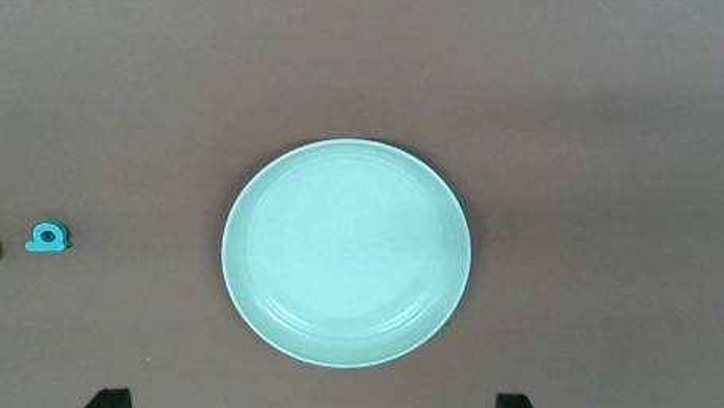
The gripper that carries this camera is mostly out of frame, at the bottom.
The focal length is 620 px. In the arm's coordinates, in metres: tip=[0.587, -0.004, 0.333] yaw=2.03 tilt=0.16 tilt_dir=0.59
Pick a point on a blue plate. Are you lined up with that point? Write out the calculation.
Blue plate: pixel (347, 235)
Spot straight below the gripper: (333, 146)
Gap right in the picture ~ 0.010 m
Gap up in the picture ~ -0.077 m
Picture right, in the arm's axes = (cos(yaw), sin(yaw)) = (cos(2.03), sin(2.03)) = (-0.443, 0.896)
Picture up, in the arm's axes = (-sin(yaw), cos(yaw)) = (-0.896, -0.443)
Move = gap right * picture right + gap up * picture up = 0.010 * (-0.443, 0.896) + (-0.077) * (-0.896, -0.443) = (0.065, 0.043) m
Goal = tip + move = (0.587, -0.004) + (0.065, 0.043) = (0.652, 0.039) m
Distance to move = sqrt(0.065**2 + 0.043**2) = 0.078 m
Lined up (within 0.02 m)? 0.078 >= 0.02, so no
